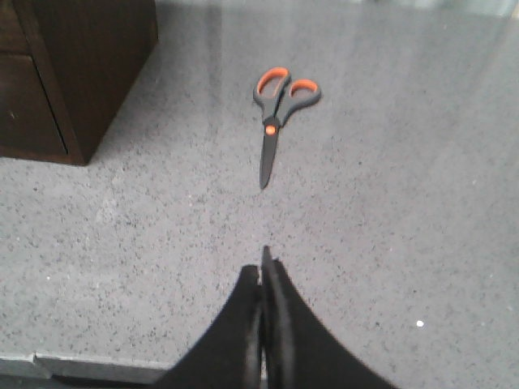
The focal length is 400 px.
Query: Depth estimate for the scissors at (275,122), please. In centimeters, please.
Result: 43.3
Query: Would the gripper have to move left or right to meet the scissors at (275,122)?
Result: right
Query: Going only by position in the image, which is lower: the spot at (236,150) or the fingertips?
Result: the fingertips
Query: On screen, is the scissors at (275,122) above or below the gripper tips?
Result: above
